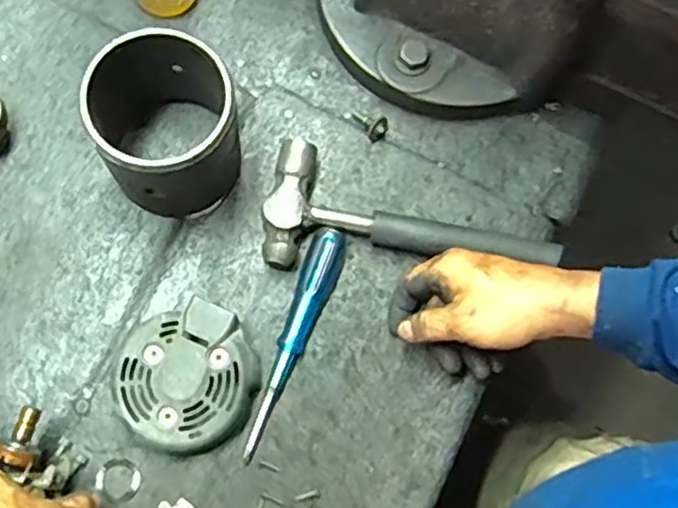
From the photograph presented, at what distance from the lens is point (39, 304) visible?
21.90 inches

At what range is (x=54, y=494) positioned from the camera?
1.548 ft

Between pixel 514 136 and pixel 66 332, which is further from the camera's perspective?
pixel 514 136

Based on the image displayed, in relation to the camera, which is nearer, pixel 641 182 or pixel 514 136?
pixel 514 136

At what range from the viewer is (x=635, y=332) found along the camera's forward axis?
0.47 meters

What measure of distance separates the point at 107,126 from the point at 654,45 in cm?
44.3

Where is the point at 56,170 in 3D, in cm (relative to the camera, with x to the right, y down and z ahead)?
(-24.5, -7.2, 58.1)

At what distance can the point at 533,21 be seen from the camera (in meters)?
0.53

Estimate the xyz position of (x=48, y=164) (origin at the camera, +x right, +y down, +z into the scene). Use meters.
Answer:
(-0.252, -0.078, 0.583)

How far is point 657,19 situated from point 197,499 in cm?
49.4

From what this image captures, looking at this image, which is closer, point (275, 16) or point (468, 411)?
point (468, 411)

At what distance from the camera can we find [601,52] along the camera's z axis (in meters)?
0.55

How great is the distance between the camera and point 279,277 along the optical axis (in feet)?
1.91

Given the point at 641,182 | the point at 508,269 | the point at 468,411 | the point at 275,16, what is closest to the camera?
the point at 508,269

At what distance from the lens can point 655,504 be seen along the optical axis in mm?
336

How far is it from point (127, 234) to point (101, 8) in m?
0.22

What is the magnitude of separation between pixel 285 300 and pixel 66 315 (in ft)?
0.60

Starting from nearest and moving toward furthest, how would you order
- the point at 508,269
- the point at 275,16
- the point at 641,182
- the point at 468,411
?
the point at 508,269 → the point at 468,411 → the point at 275,16 → the point at 641,182

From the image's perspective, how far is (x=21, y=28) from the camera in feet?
2.00

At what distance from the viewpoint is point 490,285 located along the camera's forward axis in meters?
0.51

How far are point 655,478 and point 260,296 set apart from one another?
325 millimetres

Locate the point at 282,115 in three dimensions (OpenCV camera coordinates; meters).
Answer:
(-0.051, -0.125, 0.617)

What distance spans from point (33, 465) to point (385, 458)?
26.8 cm
